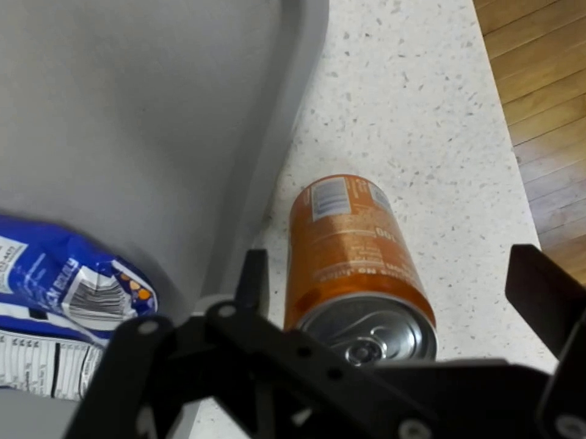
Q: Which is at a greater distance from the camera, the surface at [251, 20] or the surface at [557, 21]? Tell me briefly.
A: The surface at [557, 21] is deeper.
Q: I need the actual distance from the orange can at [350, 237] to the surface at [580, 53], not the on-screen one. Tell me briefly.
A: Just about 1.053m.
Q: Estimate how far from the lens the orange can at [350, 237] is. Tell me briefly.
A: Estimated at 0.171m.
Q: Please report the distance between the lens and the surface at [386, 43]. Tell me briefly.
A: Approximately 0.203m.
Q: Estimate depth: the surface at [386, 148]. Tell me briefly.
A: The depth is 0.225m.
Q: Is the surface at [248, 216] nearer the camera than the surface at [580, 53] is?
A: Yes.
